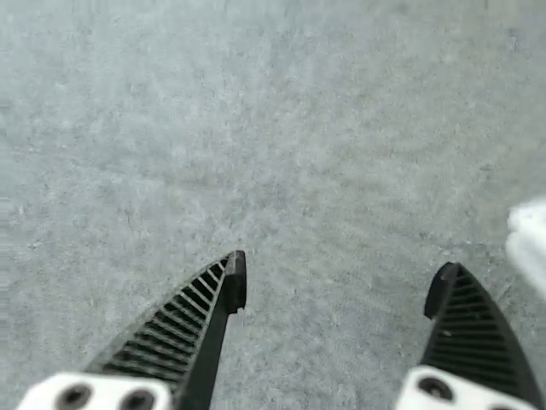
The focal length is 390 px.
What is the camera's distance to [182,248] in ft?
0.99

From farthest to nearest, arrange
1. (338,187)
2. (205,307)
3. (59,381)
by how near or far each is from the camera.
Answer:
(338,187) → (205,307) → (59,381)

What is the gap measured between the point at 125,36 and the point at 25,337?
11.16 inches

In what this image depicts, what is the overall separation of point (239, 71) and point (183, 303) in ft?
0.98

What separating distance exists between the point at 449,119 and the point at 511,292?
153 millimetres

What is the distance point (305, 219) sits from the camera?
0.31 meters

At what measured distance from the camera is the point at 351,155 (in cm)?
33.3

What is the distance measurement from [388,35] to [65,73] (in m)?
0.31

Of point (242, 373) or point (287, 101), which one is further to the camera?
point (287, 101)

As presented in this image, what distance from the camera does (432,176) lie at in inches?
12.79

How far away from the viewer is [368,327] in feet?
0.92

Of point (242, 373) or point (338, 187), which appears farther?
point (338, 187)

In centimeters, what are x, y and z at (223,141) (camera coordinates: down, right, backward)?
(-5.1, -3.6, -33.9)

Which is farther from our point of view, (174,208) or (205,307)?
(174,208)

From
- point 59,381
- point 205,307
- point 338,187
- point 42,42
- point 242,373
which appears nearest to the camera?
point 59,381

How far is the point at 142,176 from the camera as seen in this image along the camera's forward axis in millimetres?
326

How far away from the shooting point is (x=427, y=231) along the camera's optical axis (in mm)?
306

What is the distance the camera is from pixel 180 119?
348mm

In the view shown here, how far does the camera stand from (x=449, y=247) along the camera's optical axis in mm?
302

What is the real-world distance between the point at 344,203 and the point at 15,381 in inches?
10.71

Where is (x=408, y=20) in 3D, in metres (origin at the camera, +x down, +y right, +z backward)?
(-0.180, 0.144, -0.389)

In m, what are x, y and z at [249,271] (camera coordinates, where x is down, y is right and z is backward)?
(0.054, -0.011, -0.295)

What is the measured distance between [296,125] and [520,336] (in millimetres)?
234
